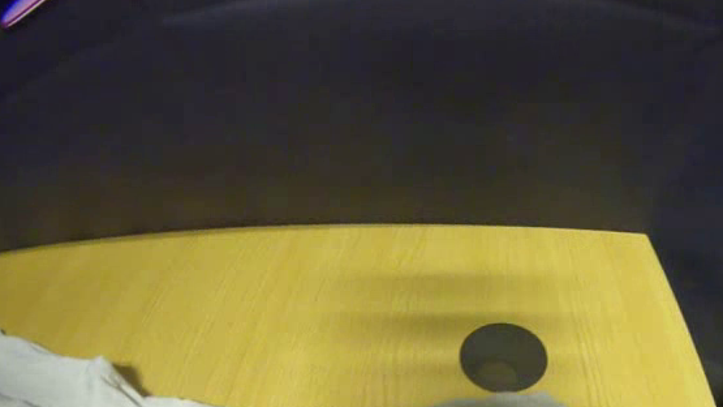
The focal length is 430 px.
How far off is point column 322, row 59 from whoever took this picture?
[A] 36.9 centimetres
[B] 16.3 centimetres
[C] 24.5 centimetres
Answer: [C]
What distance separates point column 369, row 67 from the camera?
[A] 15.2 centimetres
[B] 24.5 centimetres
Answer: [B]
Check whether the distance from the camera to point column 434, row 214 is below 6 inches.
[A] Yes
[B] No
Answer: [B]
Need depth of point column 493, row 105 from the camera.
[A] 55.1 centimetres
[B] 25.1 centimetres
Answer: [B]
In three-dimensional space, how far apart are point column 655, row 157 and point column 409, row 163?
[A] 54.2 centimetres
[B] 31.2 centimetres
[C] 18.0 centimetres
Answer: [C]
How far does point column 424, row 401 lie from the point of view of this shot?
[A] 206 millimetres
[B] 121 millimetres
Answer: [A]
